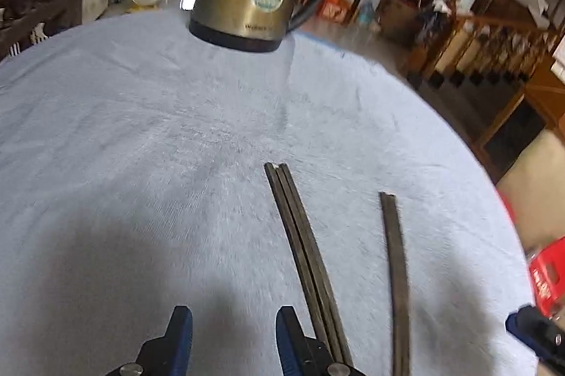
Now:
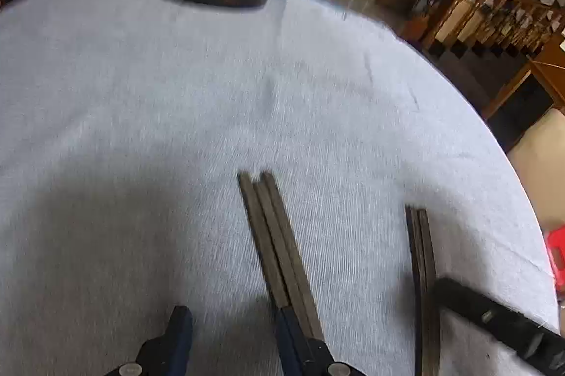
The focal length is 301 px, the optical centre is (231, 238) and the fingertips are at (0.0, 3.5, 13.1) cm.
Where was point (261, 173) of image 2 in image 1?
[280, 164]
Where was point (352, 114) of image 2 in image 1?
[342, 132]
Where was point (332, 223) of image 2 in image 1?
[323, 203]
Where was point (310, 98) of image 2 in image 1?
[312, 120]
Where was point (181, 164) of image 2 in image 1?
[221, 159]
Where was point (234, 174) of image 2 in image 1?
[262, 164]
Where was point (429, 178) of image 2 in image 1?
[401, 178]
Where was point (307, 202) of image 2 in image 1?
[308, 185]
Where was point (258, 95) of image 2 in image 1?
[275, 117]
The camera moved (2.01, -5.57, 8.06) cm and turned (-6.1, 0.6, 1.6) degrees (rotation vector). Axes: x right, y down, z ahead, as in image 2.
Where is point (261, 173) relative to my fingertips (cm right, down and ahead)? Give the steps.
Same point in image 1: (280, 164)
Lens distortion: small
With the camera's turn undone = (280, 164) rotated by (6.1, -0.6, -1.6) degrees = (276, 128)
Disparity in y = 128 - 173 = -45 px
Pixels from centre = 128 - 238 = -110 px
Depth = (focal length · move down - pixels from centre · move ahead) / disparity = (301 · (-5.57) - (-110) · 8.06) / (-45) = (-1676.57 - (-886.6)) / (-45) = -789.97 / (-45) = 17.6 cm
Right of the camera = (x - centre x) · depth / focal length = (261 - 231) · 17.6 / 301 = 1.8 cm
Down from the camera = (y - centre y) · depth / focal length = (173 - 238) · 17.6 / 301 = -3.8 cm
Offset = (right, down, depth) - fingertips = (1.8, -3.8, 17.6) - (0.0, 3.5, 13.1) = (1.8, -7.3, 4.5) cm
Between the fingers? no
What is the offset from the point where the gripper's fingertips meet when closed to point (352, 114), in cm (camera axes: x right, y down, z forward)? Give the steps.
Same point in image 1: (342, 132)
Lens distortion: large, but it mostly cancels out here
With the camera's turn undone = (342, 132) rotated by (6.1, -0.6, -1.6) degrees = (340, 92)
Disparity in y = 92 - 114 = -22 px
Pixels from centre = 92 - 238 = -146 px
Depth = (focal length · move down - pixels from centre · move ahead) / disparity = (301 · (-5.57) - (-146) · 8.06) / (-22) = (-1676.57 - (-1176.76)) / (-22) = -499.81 / (-22) = 22.7 cm
Right of the camera ≈ 10.4 cm
Down from the camera ≈ -10.7 cm
Offset = (right, down, depth) - fingertips = (10.4, -10.7, 22.7) - (0.0, 3.5, 13.1) = (10.4, -14.2, 9.6) cm
Between the fingers? no
